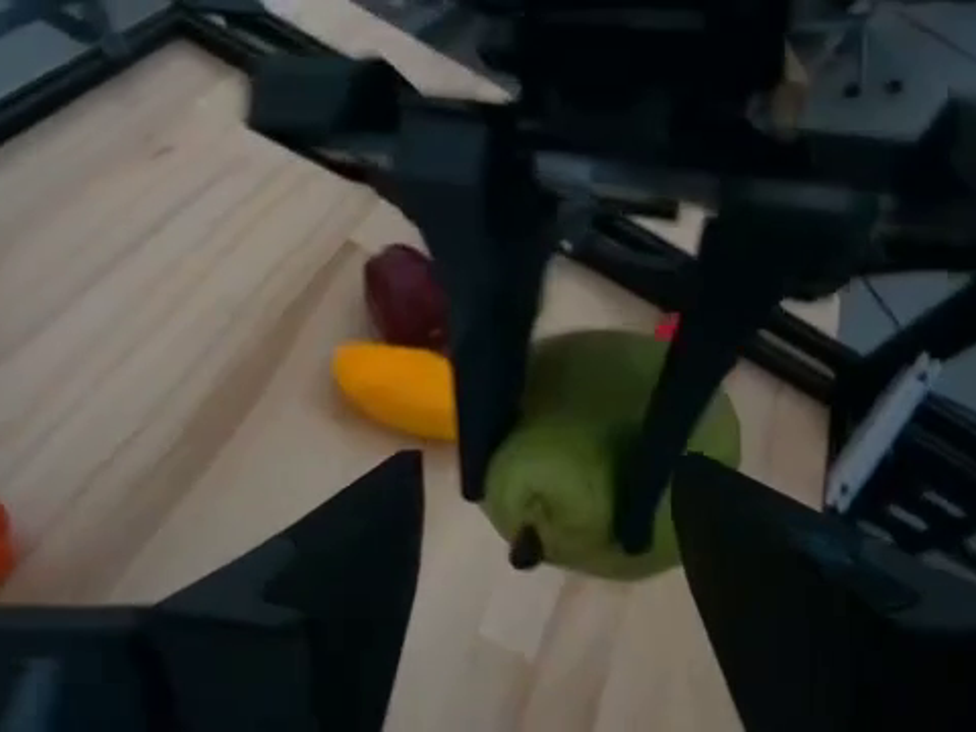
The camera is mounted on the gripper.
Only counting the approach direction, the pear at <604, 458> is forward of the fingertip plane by 0.037m.
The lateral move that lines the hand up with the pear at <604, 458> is 0.014m to the right.
